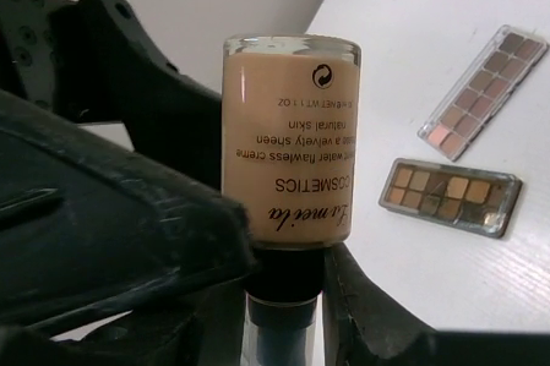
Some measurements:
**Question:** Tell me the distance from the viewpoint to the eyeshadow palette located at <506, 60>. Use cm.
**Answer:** Depth: 43.4 centimetres.

